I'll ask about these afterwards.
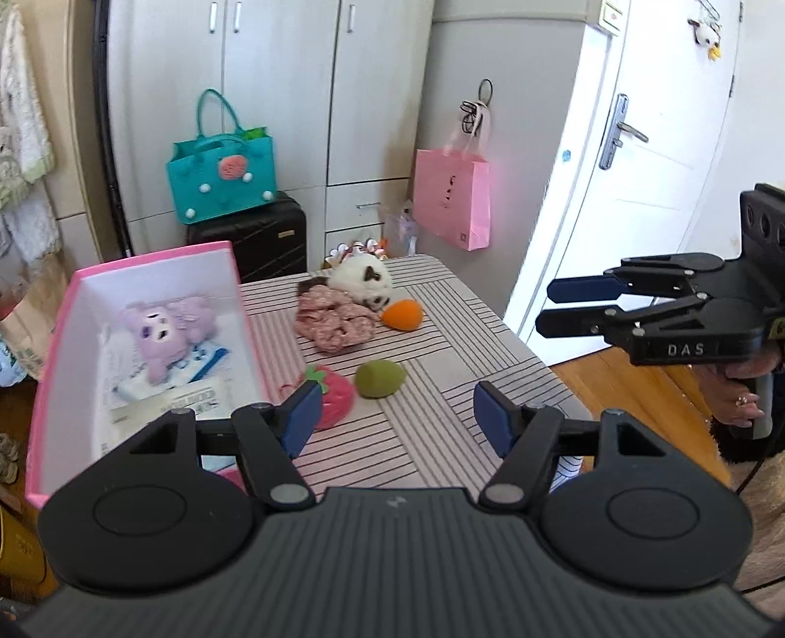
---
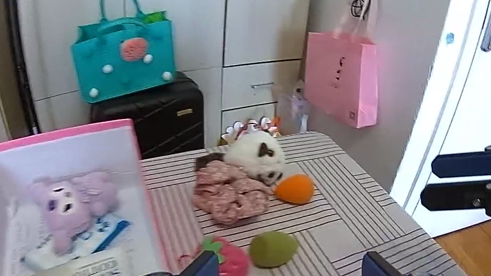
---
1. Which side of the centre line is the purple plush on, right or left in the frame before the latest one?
left
